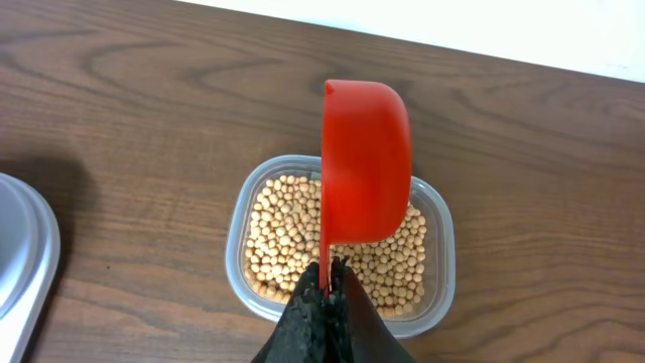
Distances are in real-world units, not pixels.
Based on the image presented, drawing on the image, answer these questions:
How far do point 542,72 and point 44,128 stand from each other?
0.569 meters

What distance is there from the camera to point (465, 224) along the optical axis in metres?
0.325

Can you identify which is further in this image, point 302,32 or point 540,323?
point 302,32

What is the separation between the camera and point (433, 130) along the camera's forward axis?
0.364m

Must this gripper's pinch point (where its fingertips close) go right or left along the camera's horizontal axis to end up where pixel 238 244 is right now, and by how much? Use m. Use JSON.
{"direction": "left", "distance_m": 0.054}

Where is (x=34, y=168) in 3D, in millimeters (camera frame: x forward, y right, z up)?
(287, -252, 10)

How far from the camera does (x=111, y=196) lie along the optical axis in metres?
0.287

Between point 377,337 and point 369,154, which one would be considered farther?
point 369,154

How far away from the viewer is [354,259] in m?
0.252

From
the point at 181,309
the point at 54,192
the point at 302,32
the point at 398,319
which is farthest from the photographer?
the point at 302,32

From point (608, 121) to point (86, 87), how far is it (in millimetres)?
603

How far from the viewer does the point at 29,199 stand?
251 mm

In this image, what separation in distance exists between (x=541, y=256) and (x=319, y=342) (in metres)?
0.345

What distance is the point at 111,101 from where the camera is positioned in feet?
1.057

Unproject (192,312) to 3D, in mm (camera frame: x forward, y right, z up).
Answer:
(262, -102, -107)

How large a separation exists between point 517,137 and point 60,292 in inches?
18.52

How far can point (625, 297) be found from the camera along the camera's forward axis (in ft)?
1.049

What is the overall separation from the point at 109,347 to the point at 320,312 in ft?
0.829

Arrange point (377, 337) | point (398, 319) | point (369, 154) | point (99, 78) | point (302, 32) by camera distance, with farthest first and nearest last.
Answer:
point (302, 32), point (99, 78), point (398, 319), point (369, 154), point (377, 337)

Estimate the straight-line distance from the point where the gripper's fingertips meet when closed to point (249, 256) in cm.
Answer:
14.2

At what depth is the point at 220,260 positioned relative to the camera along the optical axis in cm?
28.0

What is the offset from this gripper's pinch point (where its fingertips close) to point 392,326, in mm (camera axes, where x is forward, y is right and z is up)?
(118, 48, -61)

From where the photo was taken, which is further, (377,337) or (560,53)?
(560,53)

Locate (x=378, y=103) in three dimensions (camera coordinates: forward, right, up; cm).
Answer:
(10.4, 1.9, 2.4)

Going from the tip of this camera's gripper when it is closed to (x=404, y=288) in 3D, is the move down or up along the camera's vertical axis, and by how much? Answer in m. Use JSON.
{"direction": "down", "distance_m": 0.047}

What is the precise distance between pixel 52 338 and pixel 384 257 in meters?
0.257

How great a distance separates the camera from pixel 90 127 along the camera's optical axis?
0.309 m
